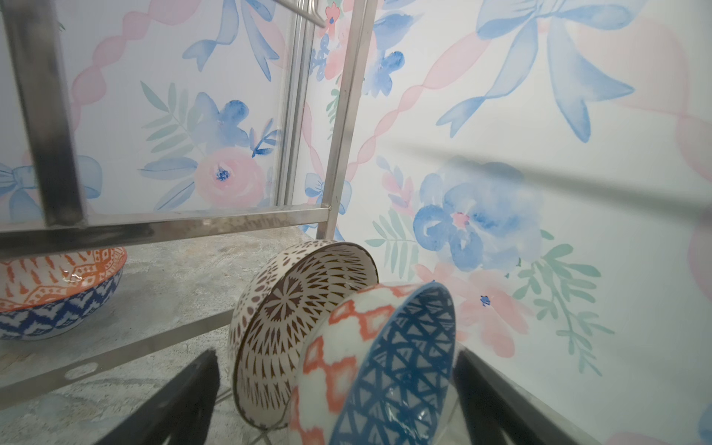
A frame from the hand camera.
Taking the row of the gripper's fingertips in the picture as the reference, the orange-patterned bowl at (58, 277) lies above it.
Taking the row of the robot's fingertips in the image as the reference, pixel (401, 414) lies below it.
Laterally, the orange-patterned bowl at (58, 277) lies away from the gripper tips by 11.2 inches left.
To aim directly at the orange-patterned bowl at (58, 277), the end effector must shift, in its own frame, down.
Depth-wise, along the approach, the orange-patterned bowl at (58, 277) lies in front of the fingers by 5.8 inches.
